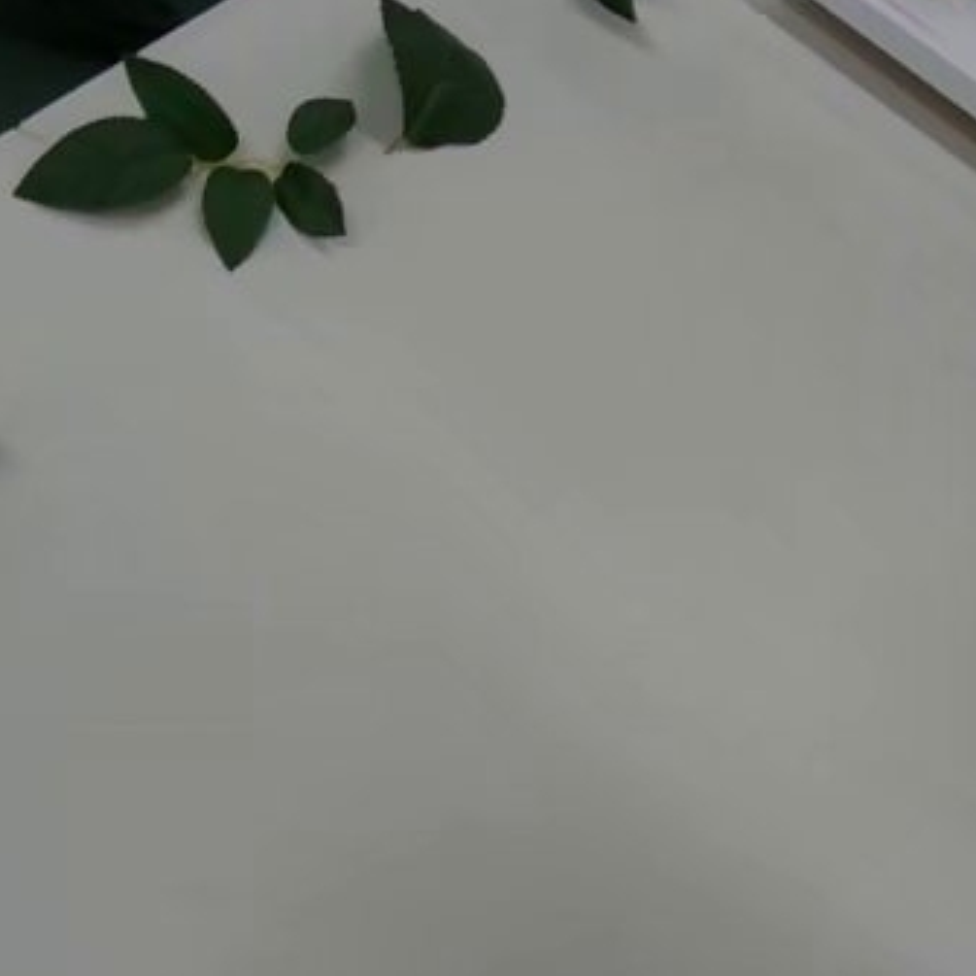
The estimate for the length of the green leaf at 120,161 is 6.5 centimetres.
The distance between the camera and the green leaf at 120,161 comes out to 50.7 centimetres.
